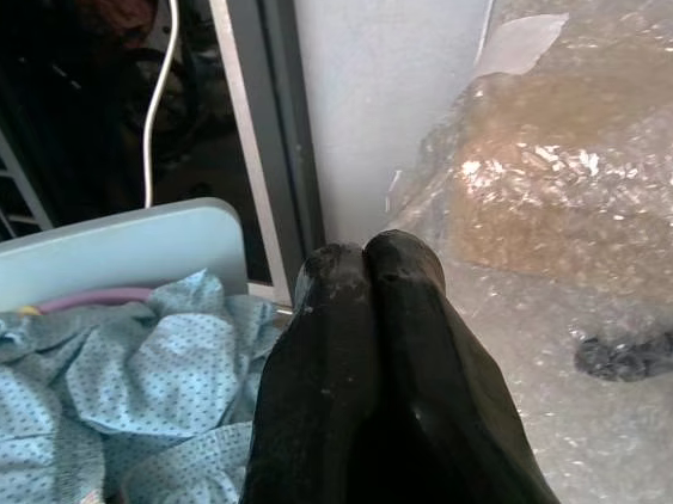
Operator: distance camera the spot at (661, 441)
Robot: That's 0.180 m.
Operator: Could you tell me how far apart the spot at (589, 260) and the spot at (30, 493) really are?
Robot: My estimate is 0.310 m.
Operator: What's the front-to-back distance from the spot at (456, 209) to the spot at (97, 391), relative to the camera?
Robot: Approximately 0.128 m.
